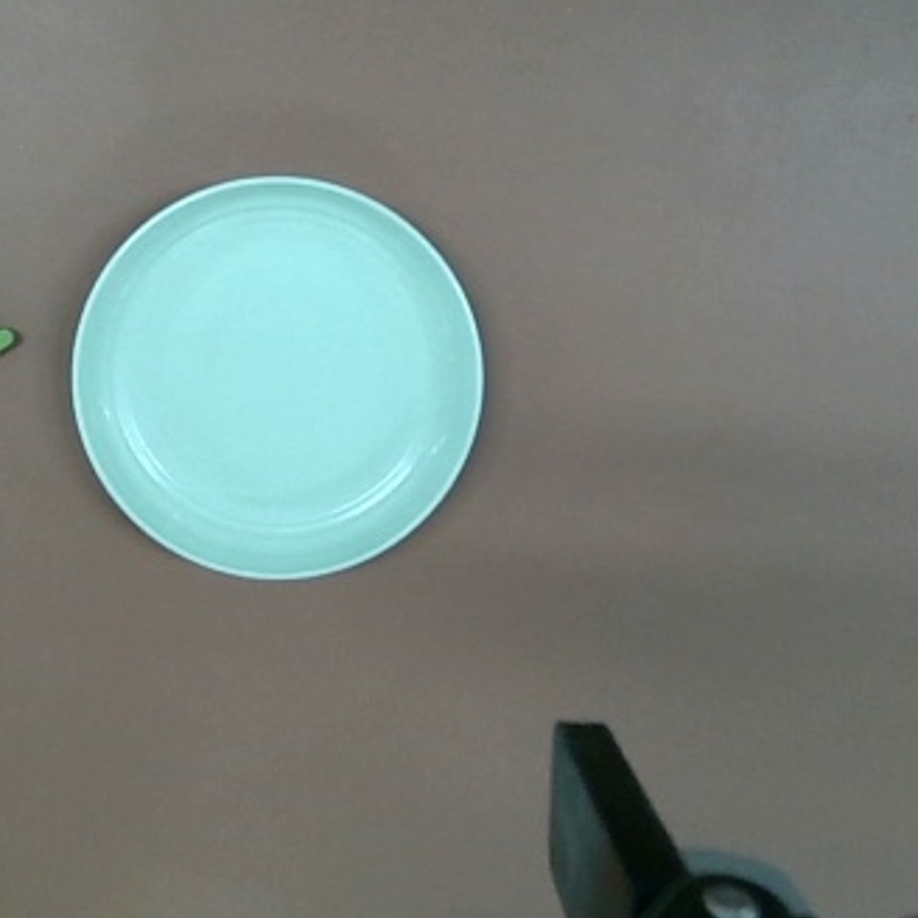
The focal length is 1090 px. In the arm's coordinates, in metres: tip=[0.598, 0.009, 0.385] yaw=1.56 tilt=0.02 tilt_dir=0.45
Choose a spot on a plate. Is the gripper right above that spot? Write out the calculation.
Plate: pixel (281, 345)
Where the gripper would land: (279, 368)
Gap right in the picture ≈ 0.002 m
Gap up in the picture ≈ 0.012 m
Picture right, in the arm's axes = (cos(yaw), sin(yaw)) = (cos(1.56), sin(1.56)) = (0.011, 1.000)
Picture up, in the arm's axes = (-sin(yaw), cos(yaw)) = (-1.000, 0.011)
Move = gap right × picture right + gap up × picture up = 0.002 × (0.011, 1.000) + 0.012 × (-1.000, 0.011) = (-0.012, 0.002) m
Target = tip + move = (0.598, 0.009) + (-0.012, 0.002) = (0.586, 0.011) m
Distance to move = √((-0.012)² + 0.002²) = 0.012 m
Lined up (within 0.02 m)? 0.012 < 0.02, so yes
